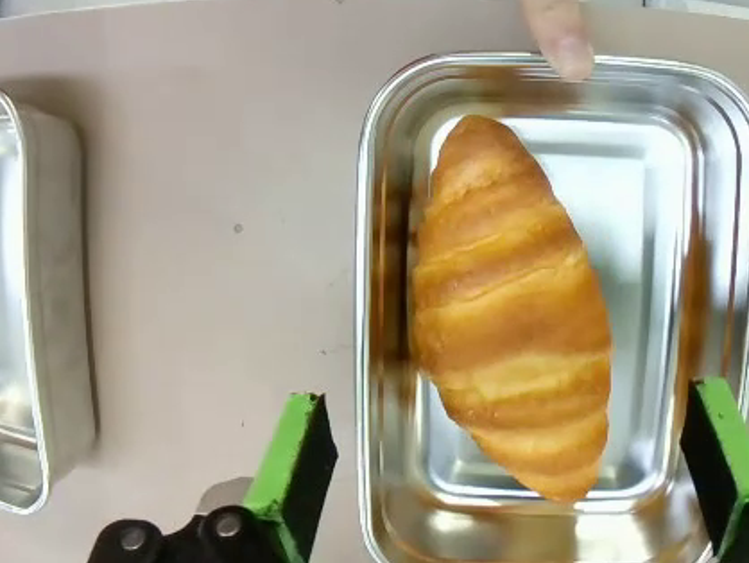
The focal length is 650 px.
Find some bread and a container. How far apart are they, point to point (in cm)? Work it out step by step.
Bread: pixel (507, 303), depth ~ 20.5 cm
Container: pixel (389, 375), depth ~ 22.1 cm
Offset across the image ~ 4.9 cm
Depth offset = 22.1 - 20.5 = 1.6 cm
Straight-line distance = sqrt(offset across the image**2 + depth offset**2) = sqrt(4.9**2 + 1.6**2) = 5.2 cm
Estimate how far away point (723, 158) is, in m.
0.209
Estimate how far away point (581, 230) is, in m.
0.250
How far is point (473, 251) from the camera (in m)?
0.209
